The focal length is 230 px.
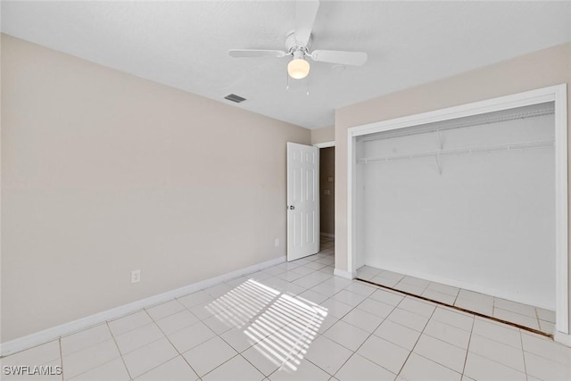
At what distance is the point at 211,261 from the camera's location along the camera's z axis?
10.3 ft

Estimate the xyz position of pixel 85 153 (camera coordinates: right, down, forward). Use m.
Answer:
(-1.89, -0.35, 2.19)

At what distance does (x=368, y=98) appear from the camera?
10.2 ft

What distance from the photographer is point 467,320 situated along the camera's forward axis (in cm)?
228

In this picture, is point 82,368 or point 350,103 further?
point 350,103

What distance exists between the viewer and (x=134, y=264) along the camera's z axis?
2.48 m

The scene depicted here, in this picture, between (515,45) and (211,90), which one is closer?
(515,45)

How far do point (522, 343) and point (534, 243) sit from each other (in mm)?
1164

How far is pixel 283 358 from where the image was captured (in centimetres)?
181

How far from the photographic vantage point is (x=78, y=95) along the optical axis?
2.16 m

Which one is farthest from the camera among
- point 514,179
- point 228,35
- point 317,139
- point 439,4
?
point 317,139

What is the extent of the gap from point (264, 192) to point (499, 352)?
10.2 ft

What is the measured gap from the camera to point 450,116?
256cm

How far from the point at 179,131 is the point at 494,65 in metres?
3.42

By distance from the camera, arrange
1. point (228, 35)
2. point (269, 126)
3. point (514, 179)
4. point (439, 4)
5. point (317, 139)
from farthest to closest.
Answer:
1. point (317, 139)
2. point (269, 126)
3. point (514, 179)
4. point (228, 35)
5. point (439, 4)

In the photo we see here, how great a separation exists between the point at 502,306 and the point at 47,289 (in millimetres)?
4457

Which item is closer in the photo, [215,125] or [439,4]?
[439,4]

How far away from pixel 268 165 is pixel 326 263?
1960mm

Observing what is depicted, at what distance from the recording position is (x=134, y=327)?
2.17 m

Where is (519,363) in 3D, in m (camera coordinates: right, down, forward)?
(1.73, 1.28, 1.72)

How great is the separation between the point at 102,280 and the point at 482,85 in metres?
4.26

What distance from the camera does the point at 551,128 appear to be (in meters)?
2.39

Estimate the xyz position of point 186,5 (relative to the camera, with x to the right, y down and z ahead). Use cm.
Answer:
(-66, -124, 156)
